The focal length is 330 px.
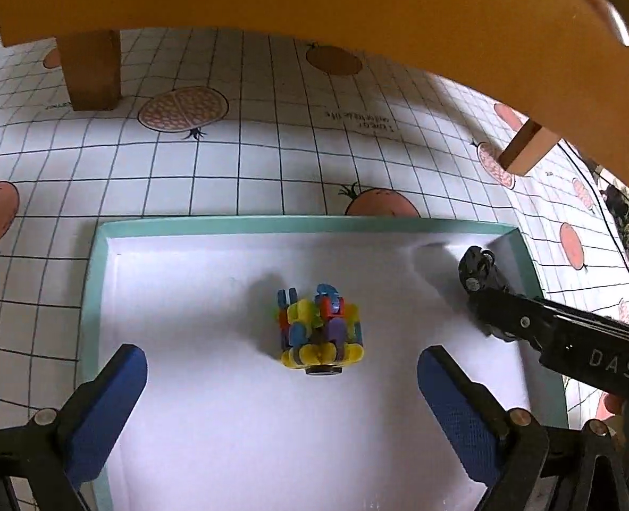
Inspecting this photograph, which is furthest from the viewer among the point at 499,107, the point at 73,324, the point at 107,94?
the point at 499,107

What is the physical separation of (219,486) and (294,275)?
119 millimetres

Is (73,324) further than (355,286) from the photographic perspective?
No

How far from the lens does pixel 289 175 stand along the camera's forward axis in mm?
207

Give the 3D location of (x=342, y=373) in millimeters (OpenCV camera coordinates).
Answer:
(16, 62, 164)

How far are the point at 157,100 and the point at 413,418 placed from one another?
0.275m

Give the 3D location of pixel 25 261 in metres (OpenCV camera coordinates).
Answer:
(-0.161, 0.004, 0.129)

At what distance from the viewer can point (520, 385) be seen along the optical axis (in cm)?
19.6

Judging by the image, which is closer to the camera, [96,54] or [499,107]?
[96,54]

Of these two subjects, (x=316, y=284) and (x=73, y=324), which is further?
(x=316, y=284)

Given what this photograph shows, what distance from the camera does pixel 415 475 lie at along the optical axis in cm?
15.1

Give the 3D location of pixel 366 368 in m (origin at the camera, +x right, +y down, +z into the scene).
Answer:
(0.029, 0.061, 0.169)

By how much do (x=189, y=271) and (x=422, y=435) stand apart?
0.162 metres

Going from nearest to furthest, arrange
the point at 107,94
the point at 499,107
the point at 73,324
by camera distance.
the point at 73,324 < the point at 107,94 < the point at 499,107

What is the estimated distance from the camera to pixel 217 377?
143 millimetres

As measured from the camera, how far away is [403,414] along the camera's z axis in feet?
0.537

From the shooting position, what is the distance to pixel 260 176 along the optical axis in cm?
20.0

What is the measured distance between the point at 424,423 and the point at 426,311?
0.070 meters

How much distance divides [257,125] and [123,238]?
0.409ft

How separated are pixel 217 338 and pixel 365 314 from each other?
0.271 ft

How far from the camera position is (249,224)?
17.2 centimetres

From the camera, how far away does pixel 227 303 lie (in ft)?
0.526

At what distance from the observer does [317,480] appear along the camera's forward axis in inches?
5.32
